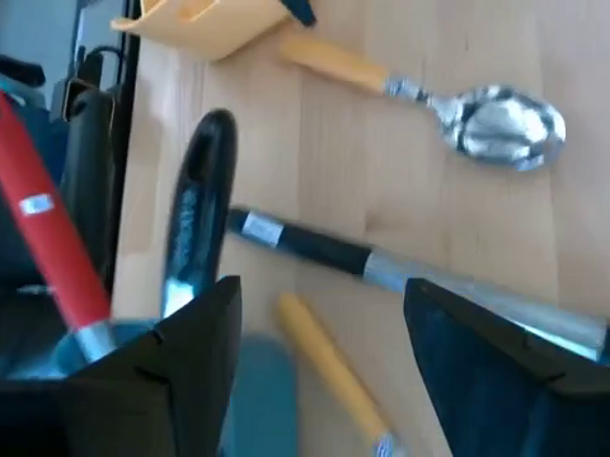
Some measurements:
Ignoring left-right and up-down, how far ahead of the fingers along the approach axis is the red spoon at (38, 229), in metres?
0.098 metres ahead.
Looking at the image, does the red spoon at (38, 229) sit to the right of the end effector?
Nope
